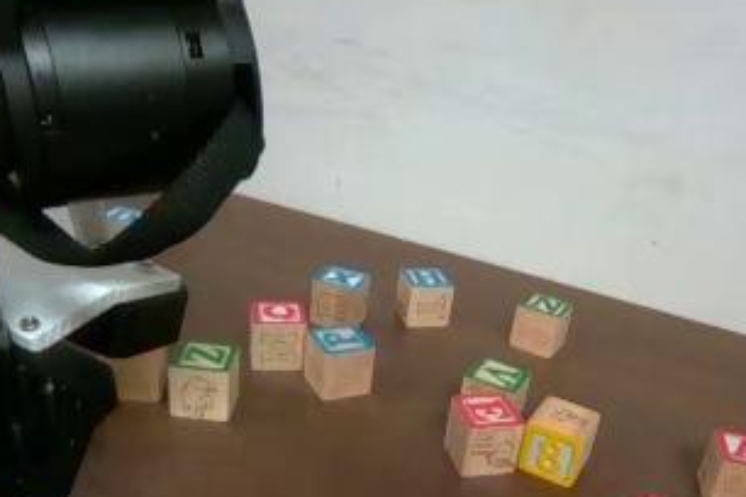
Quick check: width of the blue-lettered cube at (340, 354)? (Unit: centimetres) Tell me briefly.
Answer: Best guess: 3.8 cm.
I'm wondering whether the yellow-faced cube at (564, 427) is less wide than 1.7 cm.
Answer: no
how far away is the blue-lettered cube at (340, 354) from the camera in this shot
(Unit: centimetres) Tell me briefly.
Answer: 43.4 cm or so.
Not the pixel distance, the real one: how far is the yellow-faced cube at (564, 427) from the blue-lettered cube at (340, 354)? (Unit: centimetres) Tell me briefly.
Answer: Close to 12.8 cm.
